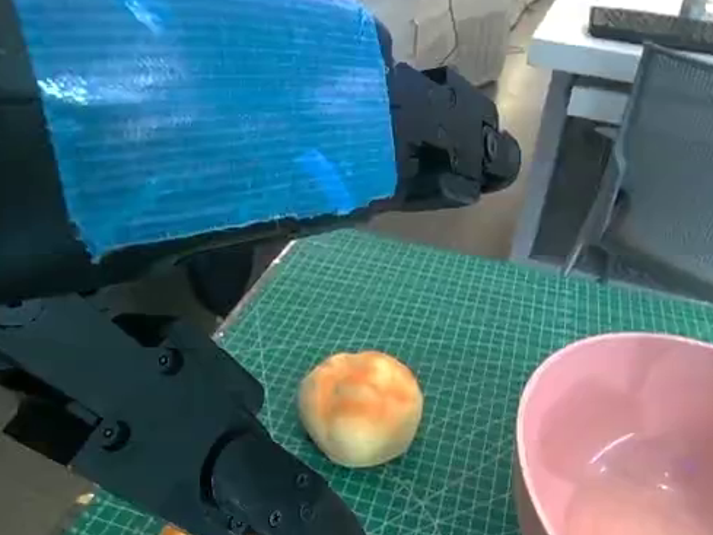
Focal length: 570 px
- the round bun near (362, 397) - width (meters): 0.075
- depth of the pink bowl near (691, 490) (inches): 13.7
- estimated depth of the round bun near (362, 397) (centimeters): 33.9
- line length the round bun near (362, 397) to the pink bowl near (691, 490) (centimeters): 20.9
